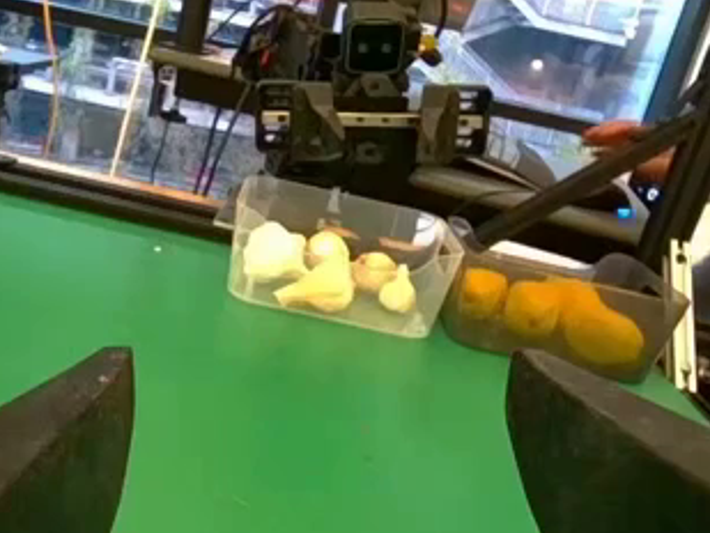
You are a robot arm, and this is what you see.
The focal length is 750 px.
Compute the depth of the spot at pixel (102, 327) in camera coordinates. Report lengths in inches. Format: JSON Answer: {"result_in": 20.0}
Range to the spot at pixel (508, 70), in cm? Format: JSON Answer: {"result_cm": 345.2}
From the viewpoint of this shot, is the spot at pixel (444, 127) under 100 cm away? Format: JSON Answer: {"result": true}
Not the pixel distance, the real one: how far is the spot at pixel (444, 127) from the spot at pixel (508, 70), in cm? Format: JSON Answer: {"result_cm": 303.6}
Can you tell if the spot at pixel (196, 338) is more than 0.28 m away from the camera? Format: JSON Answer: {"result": true}
